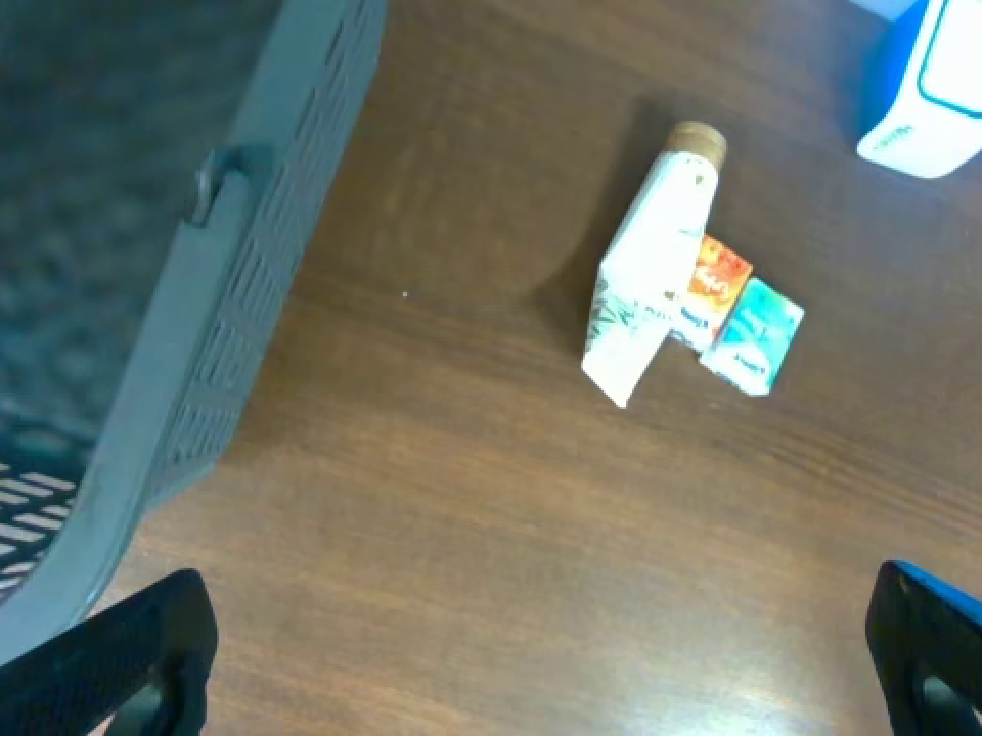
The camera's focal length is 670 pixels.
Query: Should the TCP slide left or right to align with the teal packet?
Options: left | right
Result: right
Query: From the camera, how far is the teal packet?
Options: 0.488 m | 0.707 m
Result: 0.488 m
